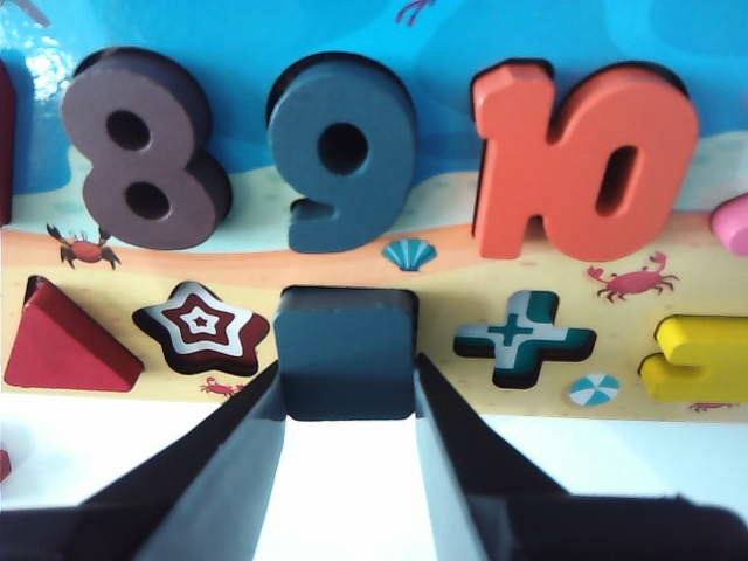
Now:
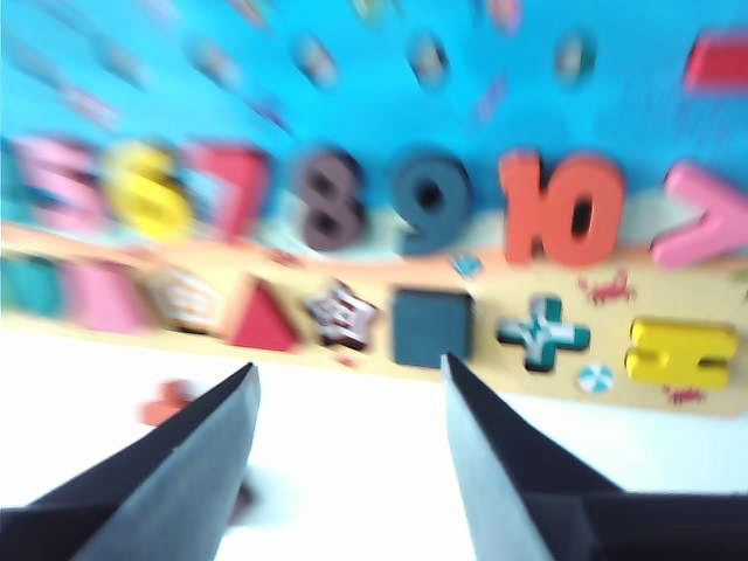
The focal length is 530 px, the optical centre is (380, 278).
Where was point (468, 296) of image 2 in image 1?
[411, 295]
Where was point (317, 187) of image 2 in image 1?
[110, 131]
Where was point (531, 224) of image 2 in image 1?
[527, 195]
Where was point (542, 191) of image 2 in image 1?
[555, 133]
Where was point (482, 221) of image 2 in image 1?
[439, 185]
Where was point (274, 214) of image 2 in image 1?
[43, 179]
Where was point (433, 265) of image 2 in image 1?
[352, 255]
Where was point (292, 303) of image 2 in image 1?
[119, 316]
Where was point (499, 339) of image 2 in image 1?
[457, 349]
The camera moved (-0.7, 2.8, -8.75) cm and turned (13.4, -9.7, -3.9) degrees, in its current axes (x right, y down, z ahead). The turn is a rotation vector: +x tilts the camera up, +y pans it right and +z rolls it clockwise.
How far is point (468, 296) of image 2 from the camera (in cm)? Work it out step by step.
Match in image 1: (411, 295)
Lens distortion: small
Without the rotation = (411, 295) rotated by (-13.4, 9.7, 3.9) degrees = (500, 430)
Parallax in y = 430 − 296 = 134 px
Pixels from centre = 430 − 278 = 152 px
Depth = (focal length × move down − pixels from centre × move ahead) ÷ parallax = (530 × 2.8 − 152 × (-8.75)) ÷ 134 = (1484 − (-1330)) ÷ 134 = 2814 ÷ 134 = 21.0 cm
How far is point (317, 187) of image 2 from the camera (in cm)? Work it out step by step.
Match in image 1: (110, 131)
Lens distortion: small
Without the rotation = (110, 131) rotated by (-13.4, 9.7, 3.9) degrees = (228, 251)
Parallax in x = 228 − 317 = -89 px
Pixels from centre = 228 − 380 = -152 px
Depth = (focal length × move right − pixels from centre × move ahead) ÷ parallax = (530 × (-0.7) − (-152) × (-8.75)) ÷ (-89) = (-371 − 1330) ÷ (-89) = -1701 ÷ (-89) = 19.1 cm
